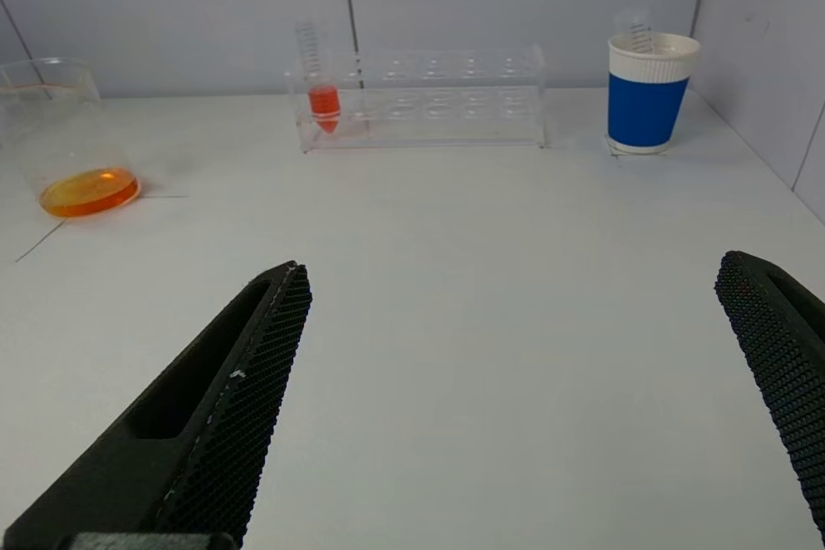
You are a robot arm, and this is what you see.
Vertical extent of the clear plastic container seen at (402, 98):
34 millimetres
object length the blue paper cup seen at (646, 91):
109 millimetres
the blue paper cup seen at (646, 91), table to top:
92 millimetres
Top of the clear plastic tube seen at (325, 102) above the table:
91 millimetres
